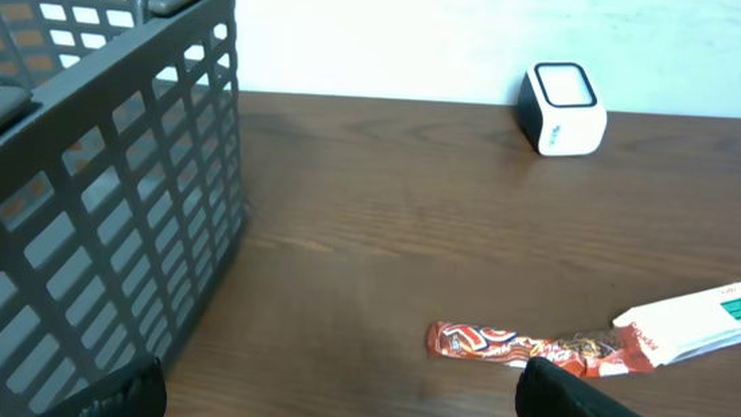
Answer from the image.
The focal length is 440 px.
**would the white scanner at (565, 109) be more than 30 cm across
(yes/no)**
No

**how far between the white scanner at (565, 109) and the red snack wrapper at (537, 346)**
Approximately 33.6 cm

**Which of these is closer to the viewer: the red snack wrapper at (537, 346) or the white scanner at (565, 109)?**
The red snack wrapper

